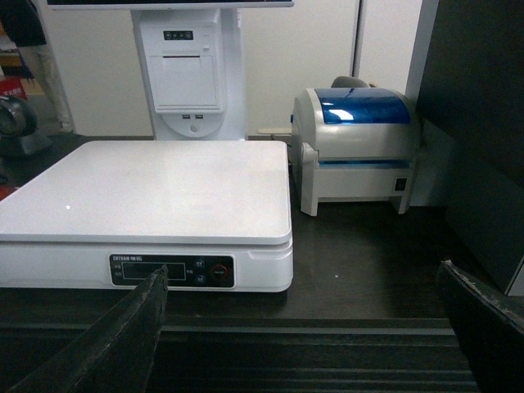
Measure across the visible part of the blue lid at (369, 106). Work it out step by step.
Actual span ≈ 12.1 cm
Edge pixels: (322, 106), (404, 106)
Span in the image = 404 − 322 = 82 px
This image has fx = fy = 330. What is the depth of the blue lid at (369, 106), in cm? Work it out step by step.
Distance = focal length × actual span / span in the image = 330 × 12.1 / 82 = 48.7 cm
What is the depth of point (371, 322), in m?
0.363
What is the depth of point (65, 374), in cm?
6.4
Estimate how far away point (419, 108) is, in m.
0.473
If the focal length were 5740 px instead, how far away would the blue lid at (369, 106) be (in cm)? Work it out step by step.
Distance = focal length × actual span / span in the image = 5740 × 12.1 / 82 = 847.0 cm
